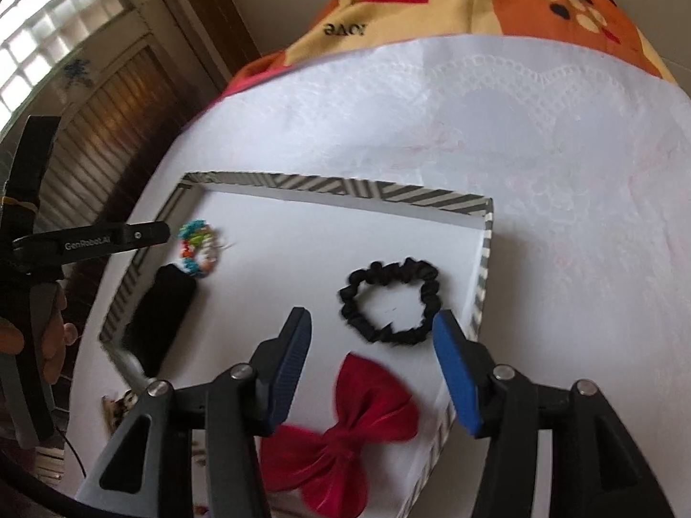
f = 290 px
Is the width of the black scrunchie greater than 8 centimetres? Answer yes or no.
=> No
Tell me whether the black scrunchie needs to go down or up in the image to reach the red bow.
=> down
